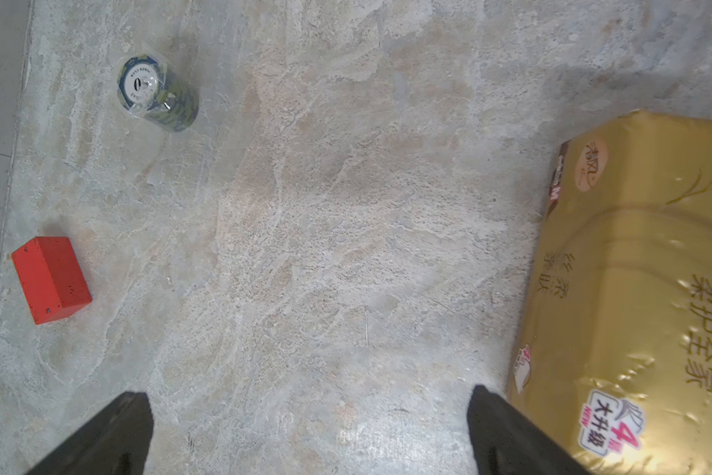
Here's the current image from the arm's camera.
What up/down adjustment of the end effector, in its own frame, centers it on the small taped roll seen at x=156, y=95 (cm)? Shift 4.5 cm up.
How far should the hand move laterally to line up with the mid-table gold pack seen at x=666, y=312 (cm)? Should be 14.8 cm right.
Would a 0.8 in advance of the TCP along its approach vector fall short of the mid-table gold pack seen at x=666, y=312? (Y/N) Y.
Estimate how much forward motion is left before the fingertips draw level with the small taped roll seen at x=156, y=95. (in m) Close to 0.178 m.
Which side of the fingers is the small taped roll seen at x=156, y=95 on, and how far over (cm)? 10.5 cm left, approximately.
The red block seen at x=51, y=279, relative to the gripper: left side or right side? Left, I think.
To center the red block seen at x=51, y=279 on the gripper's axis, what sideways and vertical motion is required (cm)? The gripper should go 19.6 cm left and 7.5 cm down.
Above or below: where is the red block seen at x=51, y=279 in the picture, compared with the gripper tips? The red block seen at x=51, y=279 appears above the gripper tips in the picture.
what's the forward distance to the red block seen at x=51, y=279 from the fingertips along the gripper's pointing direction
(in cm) The red block seen at x=51, y=279: 14.8 cm.
